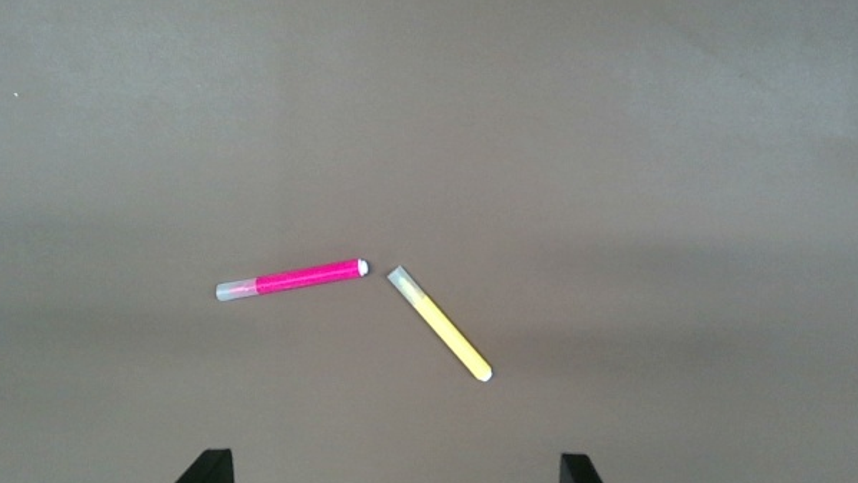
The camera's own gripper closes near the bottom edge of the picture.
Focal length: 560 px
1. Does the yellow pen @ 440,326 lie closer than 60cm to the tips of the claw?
Yes.
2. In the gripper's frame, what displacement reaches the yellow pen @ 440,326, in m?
Right by 0.015m; down by 0.034m; forward by 0.331m.
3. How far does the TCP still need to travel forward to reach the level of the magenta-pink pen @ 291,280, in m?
0.326m.
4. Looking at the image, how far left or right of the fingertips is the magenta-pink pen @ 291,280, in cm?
Left by 11.5cm.
